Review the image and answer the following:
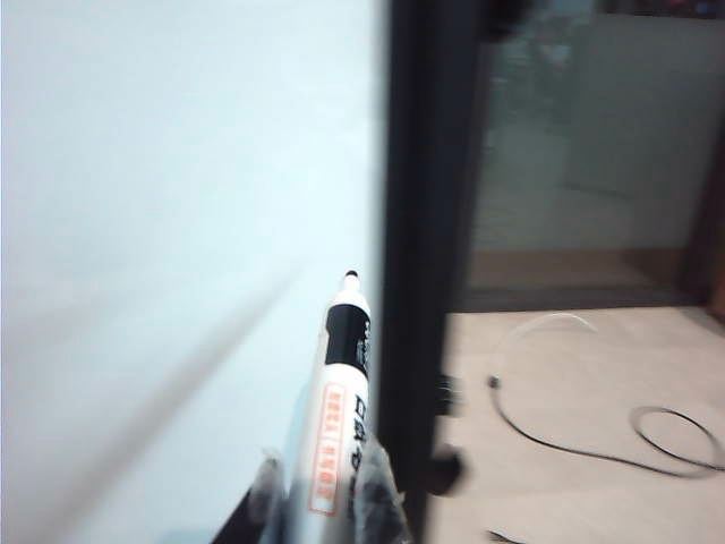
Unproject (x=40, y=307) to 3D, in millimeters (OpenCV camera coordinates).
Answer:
(-139, 16, 219)

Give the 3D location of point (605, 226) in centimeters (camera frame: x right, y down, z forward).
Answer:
(103.9, -19.5, 227.3)

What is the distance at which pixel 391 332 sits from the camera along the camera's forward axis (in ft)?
0.797

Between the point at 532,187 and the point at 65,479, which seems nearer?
the point at 65,479

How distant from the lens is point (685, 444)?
156.6 centimetres

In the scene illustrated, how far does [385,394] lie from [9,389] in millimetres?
173

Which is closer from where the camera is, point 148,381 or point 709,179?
point 148,381

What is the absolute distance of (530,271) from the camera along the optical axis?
7.501 feet

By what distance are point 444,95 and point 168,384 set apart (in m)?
0.179

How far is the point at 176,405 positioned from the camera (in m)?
0.251

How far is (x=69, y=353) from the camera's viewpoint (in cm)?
23.0

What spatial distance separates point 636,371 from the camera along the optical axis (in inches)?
75.91

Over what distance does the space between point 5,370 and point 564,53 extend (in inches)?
81.29

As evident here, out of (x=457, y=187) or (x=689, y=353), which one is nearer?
(x=457, y=187)

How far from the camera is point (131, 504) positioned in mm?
273

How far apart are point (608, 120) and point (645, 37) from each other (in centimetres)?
31.3

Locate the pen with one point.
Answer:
(341,418)

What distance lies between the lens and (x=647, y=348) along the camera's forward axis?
2081mm
